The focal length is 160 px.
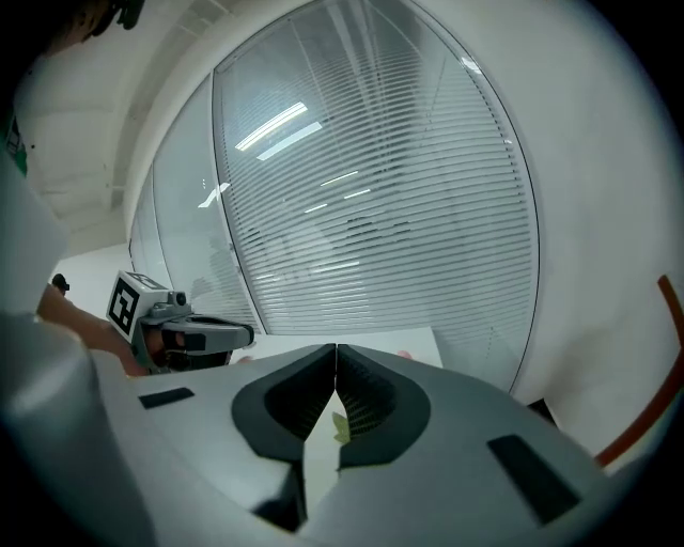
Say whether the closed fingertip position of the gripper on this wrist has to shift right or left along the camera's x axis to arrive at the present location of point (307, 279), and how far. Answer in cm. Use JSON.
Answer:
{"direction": "left", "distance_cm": 11.6}

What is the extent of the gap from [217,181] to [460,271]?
1.017m

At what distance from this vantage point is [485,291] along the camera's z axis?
1.333 ft

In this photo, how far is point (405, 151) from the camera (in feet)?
1.287

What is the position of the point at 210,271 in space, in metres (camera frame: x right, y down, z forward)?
(-0.731, 0.019, 0.761)

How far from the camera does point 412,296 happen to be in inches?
19.05

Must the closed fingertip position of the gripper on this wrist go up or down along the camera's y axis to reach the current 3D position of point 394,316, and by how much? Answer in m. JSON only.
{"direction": "down", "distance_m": 0.109}

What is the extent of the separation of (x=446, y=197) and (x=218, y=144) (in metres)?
0.985

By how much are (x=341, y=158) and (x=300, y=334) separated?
682 mm

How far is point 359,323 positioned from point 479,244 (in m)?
0.465

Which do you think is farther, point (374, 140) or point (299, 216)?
point (299, 216)

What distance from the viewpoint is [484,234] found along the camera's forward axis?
376 mm

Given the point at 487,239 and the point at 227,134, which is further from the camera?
the point at 227,134

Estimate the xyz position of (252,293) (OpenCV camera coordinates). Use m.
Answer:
(-0.395, 0.111, 0.670)

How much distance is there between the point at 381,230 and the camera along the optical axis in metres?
0.467

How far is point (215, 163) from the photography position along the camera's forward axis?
56.3 cm

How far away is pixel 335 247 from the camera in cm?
52.2

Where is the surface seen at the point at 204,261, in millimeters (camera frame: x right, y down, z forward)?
(-773, -41, 759)

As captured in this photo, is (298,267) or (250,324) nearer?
(298,267)

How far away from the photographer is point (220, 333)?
5.68 inches

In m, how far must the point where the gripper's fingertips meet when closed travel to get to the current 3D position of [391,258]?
0.412

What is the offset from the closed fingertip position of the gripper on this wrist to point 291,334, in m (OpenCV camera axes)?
(-0.212, 0.241, 0.563)

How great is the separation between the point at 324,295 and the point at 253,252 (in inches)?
13.79

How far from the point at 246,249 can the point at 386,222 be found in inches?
22.51

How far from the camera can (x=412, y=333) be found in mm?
477
